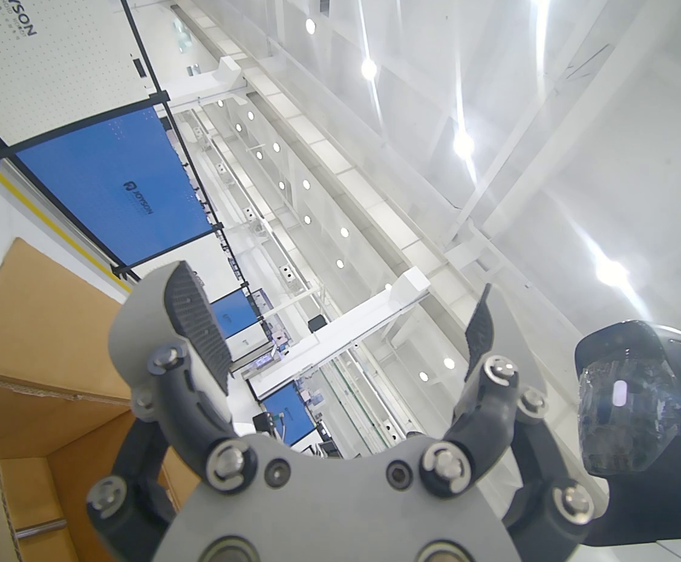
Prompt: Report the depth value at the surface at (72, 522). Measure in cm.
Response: 38.6

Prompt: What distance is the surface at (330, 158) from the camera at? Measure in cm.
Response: 644.5

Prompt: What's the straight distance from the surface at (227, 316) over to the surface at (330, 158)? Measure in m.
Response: 4.177

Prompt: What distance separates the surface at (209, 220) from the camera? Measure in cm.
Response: 289.0

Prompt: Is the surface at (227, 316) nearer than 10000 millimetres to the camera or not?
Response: Yes.

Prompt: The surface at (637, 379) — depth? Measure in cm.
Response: 35.2

